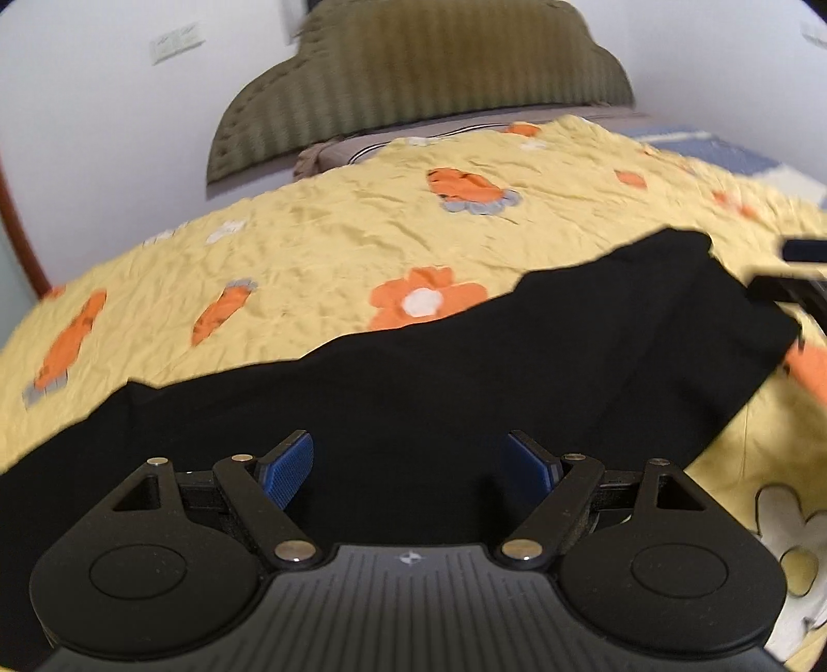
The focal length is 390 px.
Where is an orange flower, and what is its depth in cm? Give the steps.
Position in the image: (429, 295)
Edge pixels: (371, 304), (477, 283)
Apparent size = sqrt((477 - 371)^2 + (304 - 283)^2) = 108 px
Actual size: about 8.6 cm
Distance from the camera = focal length * actual size / apparent size = 390 * 8.6 / 108 = 31.1 cm
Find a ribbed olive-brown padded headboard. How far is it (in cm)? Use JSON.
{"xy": [371, 64], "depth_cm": 105.6}
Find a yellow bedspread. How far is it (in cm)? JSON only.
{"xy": [297, 260], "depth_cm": 39.0}
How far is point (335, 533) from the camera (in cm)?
16.0
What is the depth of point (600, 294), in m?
0.27
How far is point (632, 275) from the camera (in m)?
0.29
